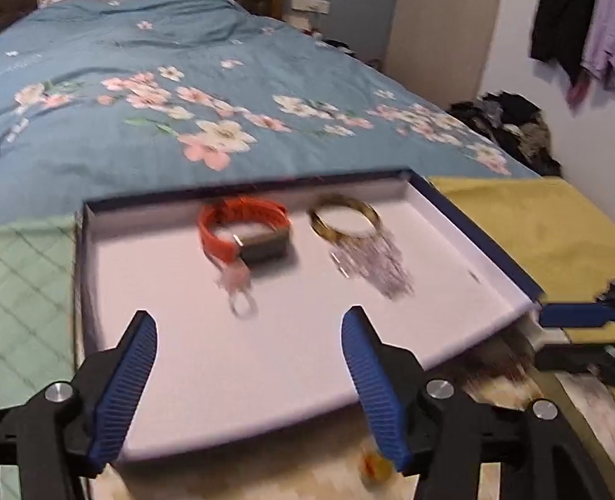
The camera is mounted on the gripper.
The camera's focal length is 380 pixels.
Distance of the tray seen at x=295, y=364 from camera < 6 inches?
No
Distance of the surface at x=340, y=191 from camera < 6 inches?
No
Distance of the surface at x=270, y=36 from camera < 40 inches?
No
